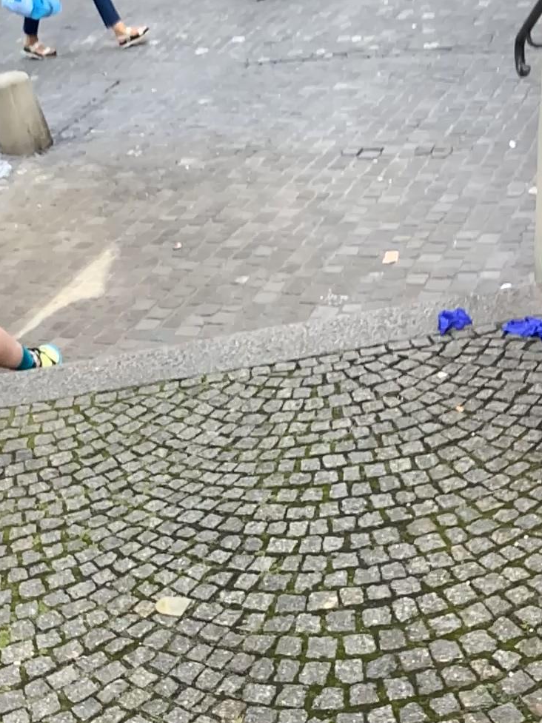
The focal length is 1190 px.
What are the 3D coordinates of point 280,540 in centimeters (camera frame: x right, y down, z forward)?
(2, 41, 268)

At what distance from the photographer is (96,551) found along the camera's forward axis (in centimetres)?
275

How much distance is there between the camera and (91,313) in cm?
492

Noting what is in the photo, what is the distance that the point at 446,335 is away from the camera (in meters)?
3.50

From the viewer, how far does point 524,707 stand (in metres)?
2.06

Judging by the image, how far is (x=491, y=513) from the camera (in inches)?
103

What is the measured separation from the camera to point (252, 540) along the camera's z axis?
2.69m

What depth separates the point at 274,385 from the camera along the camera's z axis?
341 centimetres

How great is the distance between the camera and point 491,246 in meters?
4.21

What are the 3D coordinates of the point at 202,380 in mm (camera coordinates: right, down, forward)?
(-204, 55, 3534)

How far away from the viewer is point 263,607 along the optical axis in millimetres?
2457
